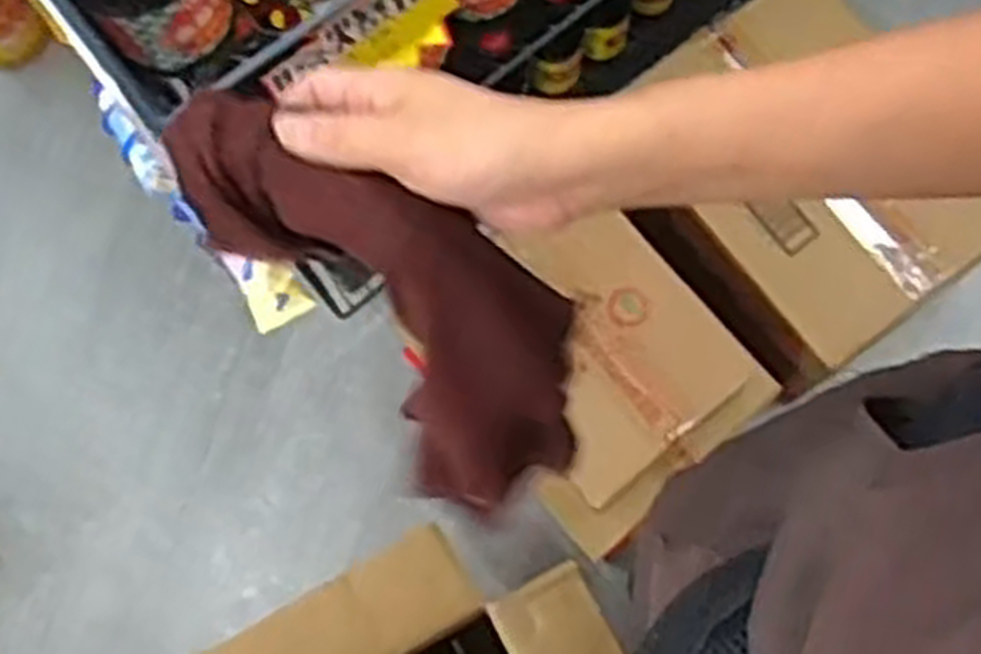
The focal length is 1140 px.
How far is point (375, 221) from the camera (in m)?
0.440
